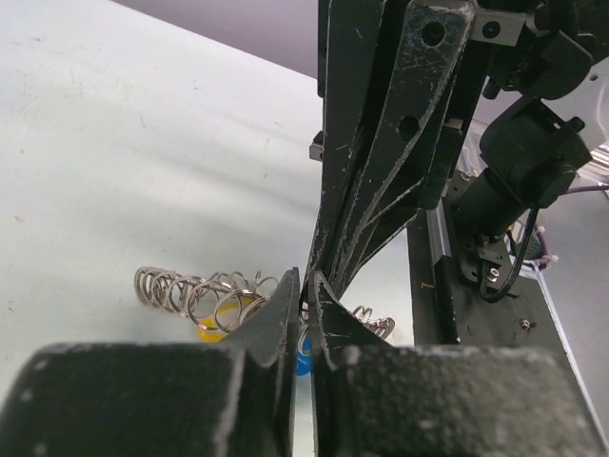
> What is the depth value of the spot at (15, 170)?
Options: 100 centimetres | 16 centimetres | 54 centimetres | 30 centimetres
30 centimetres
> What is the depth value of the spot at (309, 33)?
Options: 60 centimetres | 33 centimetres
60 centimetres
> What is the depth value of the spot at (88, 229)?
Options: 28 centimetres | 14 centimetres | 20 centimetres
28 centimetres
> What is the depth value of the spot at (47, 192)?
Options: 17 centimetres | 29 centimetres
29 centimetres
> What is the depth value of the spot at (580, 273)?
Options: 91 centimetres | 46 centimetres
46 centimetres
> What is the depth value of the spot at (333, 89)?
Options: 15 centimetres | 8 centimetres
15 centimetres
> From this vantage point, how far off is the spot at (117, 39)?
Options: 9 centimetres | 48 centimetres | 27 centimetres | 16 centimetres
48 centimetres
